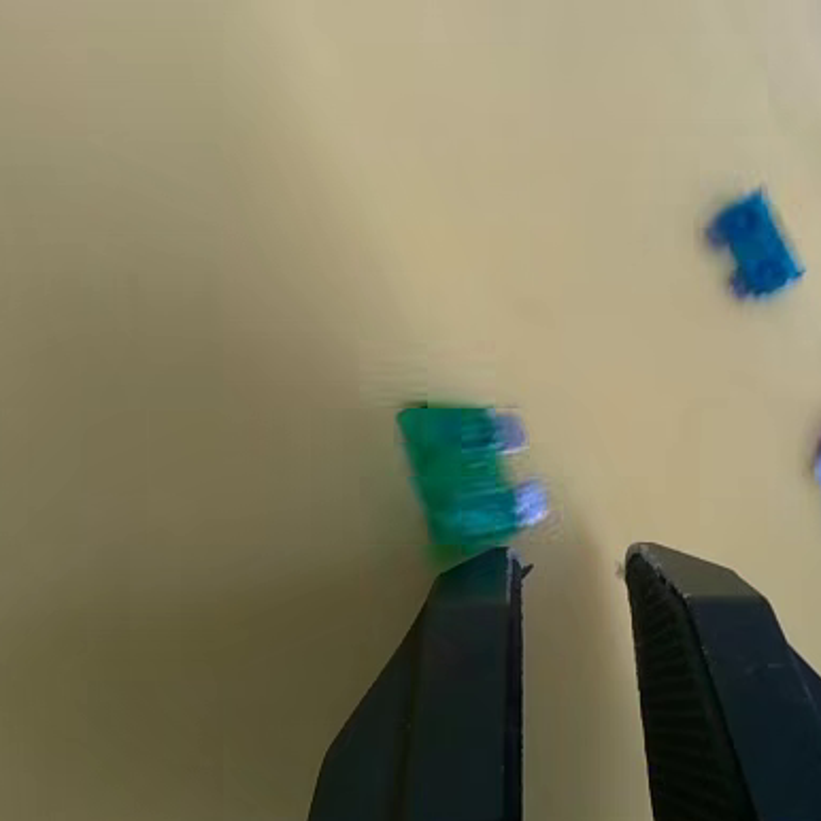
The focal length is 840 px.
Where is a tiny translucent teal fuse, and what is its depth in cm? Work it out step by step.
Position in the image: (743, 228)
Edges: (730, 205), (775, 292)
Span in pixels = sqrt((775 - 730)^2 + (292 - 205)^2) = 98 px
True span: about 1.7 cm
Depth = focal length * true span / span in pixels = 840 * 1.7 / 98 = 14.6 cm
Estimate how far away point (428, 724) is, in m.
0.065
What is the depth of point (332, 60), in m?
0.112
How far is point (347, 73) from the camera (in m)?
0.113
